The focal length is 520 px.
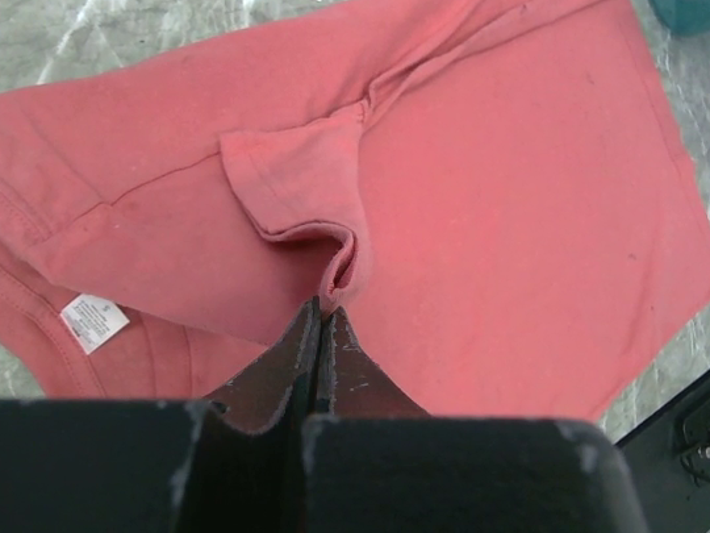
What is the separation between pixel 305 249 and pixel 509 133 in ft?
0.73

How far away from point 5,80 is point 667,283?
569mm

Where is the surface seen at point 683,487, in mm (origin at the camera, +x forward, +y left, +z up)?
(497, -313, -211)

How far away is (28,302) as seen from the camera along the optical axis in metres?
0.25

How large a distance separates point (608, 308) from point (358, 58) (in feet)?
1.03

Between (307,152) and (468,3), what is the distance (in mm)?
203

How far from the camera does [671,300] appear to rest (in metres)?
0.52

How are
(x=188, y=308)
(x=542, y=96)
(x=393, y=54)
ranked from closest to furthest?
(x=188, y=308), (x=393, y=54), (x=542, y=96)

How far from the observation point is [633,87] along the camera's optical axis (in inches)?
20.72

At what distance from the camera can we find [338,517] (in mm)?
30

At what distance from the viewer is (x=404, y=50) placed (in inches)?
14.73

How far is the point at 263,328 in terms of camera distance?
30.5 centimetres

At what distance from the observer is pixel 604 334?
0.46 metres

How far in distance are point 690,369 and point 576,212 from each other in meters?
0.22

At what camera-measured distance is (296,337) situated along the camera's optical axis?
0.372ft

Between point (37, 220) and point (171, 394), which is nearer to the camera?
point (37, 220)

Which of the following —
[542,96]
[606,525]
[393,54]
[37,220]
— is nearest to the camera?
[606,525]

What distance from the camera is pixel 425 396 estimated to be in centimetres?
36.4

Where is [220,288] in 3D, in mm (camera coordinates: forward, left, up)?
(290, 76, -12)

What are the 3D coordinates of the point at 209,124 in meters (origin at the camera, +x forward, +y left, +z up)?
(0.298, 0.085, 0.083)

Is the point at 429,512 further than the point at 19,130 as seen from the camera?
No

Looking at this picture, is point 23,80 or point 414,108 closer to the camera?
point 23,80

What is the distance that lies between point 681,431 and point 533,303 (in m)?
0.22
